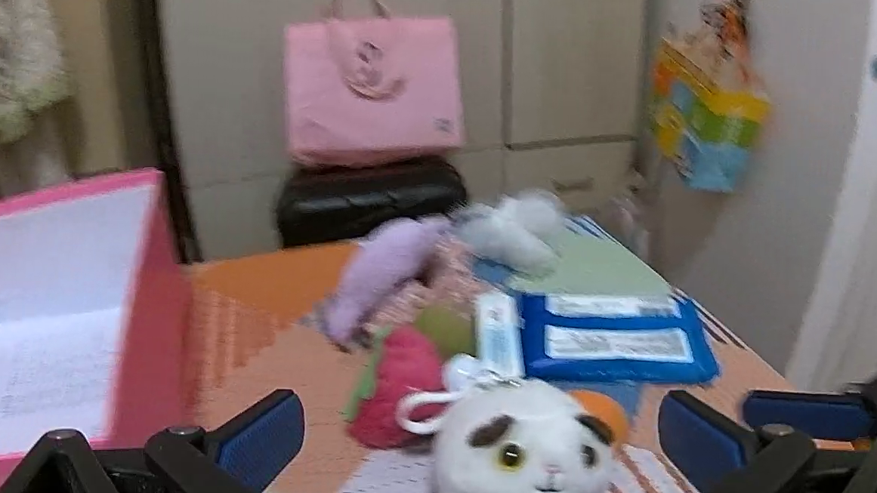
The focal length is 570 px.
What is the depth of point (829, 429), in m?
0.176
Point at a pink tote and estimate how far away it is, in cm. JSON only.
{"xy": [372, 88], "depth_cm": 96.0}
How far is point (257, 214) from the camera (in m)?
1.111
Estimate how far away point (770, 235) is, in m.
0.902
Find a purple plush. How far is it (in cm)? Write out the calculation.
Pixel: (396, 252)
Opposite edges: (325, 324), (431, 218)
Size in pixels = √((431 - 325)² + (324 - 218)²) = 150 px
Real size ≈ 9.9 cm
Distance from the camera = focal length · real size / size in pixels = 570 · 9.9 / 150 = 37.6 cm
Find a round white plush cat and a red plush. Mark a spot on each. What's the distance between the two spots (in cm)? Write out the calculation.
Round white plush cat: pixel (523, 460), depth ≈ 20.3 cm
Red plush: pixel (409, 365), depth ≈ 27.9 cm
Difference across the image ≈ 5.6 cm
Depth difference = 27.9 - 20.3 = 7.6 cm
Straight-line distance = √(difference across the image² + depth difference²) = √(5.6² + 7.6²) = 9.4 cm
